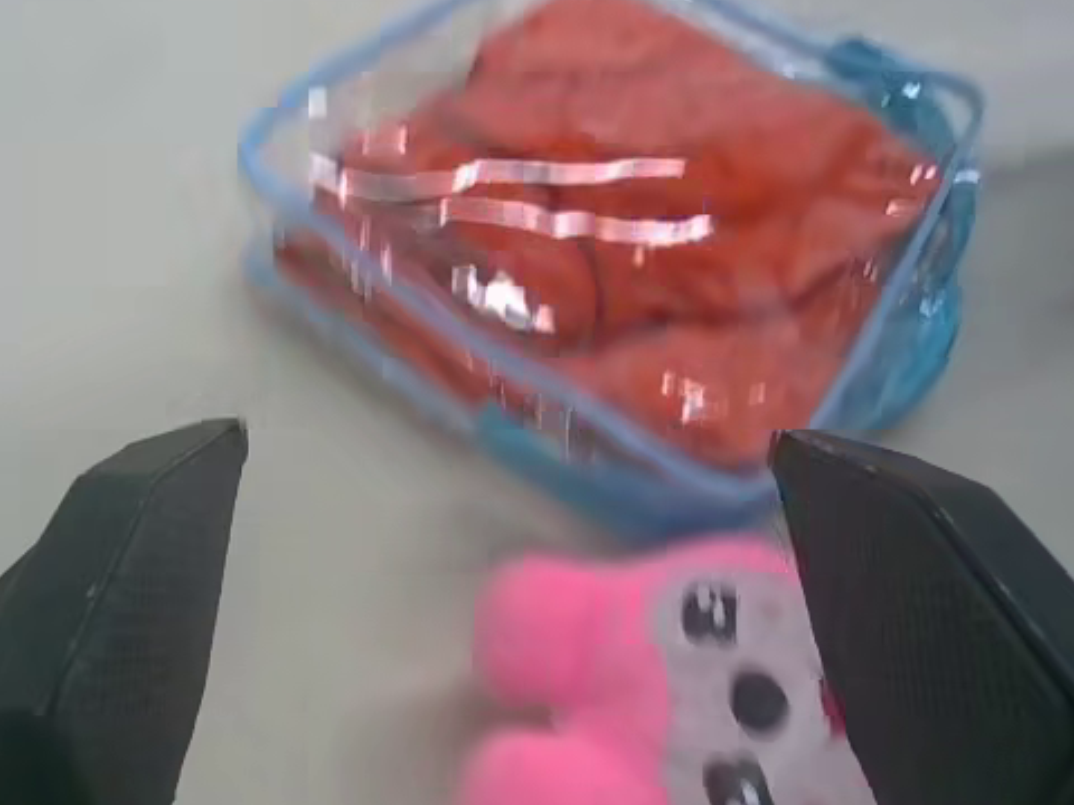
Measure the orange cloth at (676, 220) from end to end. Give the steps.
Real size ≈ 16.0 cm
Opposite edges: (456, 88), (858, 330)
Size in pixels = sqrt((858 - 456)^2 + (330 - 88)^2) = 469 px
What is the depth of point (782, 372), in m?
0.257
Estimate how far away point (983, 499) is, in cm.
7.4
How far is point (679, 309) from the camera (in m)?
0.265
